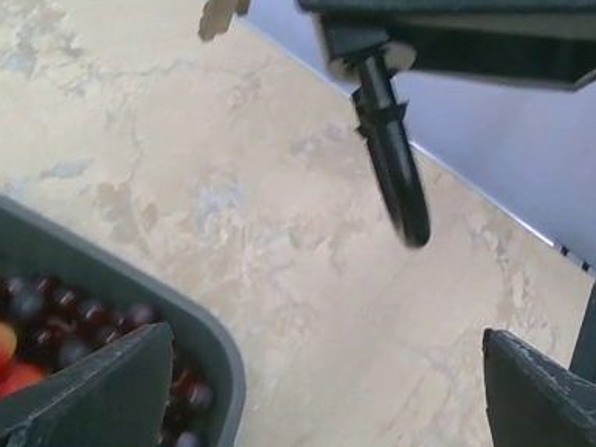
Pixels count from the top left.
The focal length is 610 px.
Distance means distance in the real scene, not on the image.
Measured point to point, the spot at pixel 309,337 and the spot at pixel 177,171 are 181 millimetres apart.
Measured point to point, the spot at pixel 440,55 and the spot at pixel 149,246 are 327 millimetres apart.
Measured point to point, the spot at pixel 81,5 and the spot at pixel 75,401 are 589 millimetres apart.
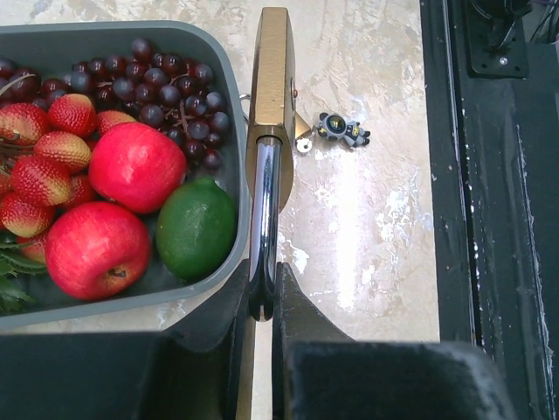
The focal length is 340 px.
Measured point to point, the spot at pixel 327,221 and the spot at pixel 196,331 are 280 millimetres apart.
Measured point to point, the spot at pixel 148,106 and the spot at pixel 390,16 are 310 millimetres apart.
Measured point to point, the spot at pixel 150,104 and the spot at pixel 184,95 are 32 millimetres apart.
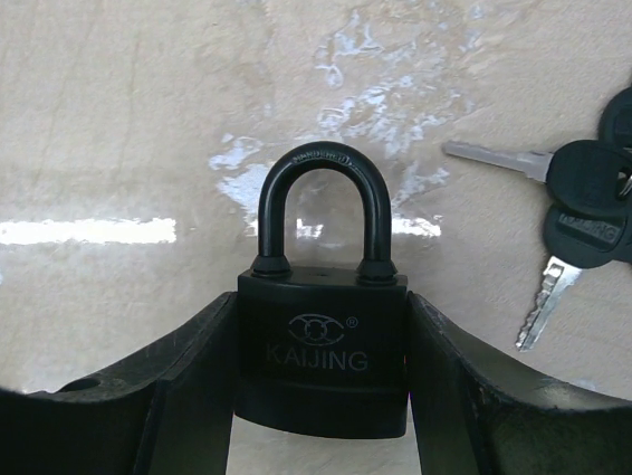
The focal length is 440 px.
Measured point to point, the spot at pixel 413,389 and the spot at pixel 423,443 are 16 millimetres apart.
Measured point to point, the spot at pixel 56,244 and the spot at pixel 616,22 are 217 millimetres apart.
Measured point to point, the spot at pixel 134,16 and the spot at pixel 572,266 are 180 millimetres apart.
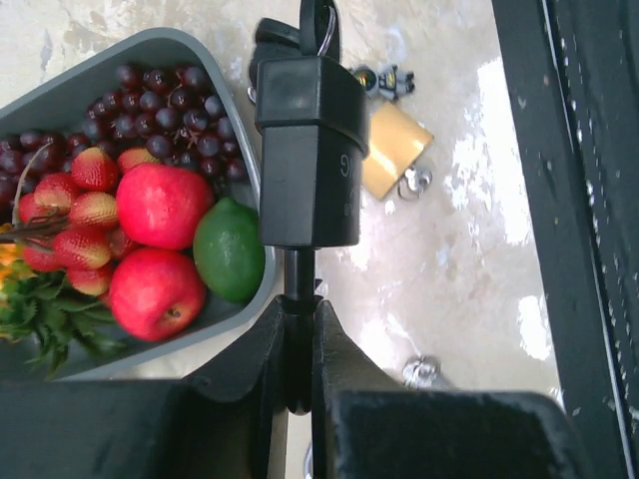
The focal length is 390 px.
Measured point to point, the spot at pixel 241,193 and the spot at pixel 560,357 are 300 millimetres apart.
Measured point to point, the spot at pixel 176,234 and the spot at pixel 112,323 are 116 millimetres apart.
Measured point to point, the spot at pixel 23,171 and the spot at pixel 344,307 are 328 millimetres apart.
